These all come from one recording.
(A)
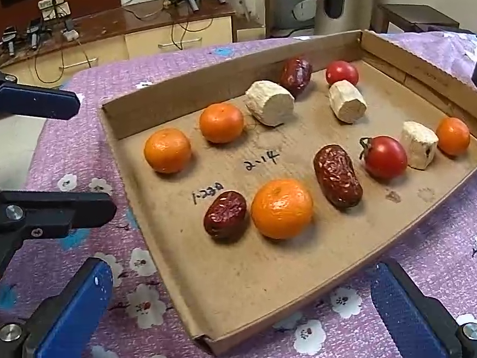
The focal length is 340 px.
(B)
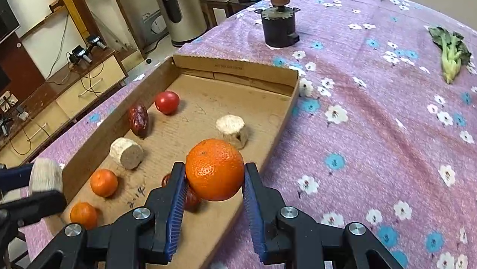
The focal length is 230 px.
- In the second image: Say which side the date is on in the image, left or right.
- Left
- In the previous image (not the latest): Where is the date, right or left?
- Right
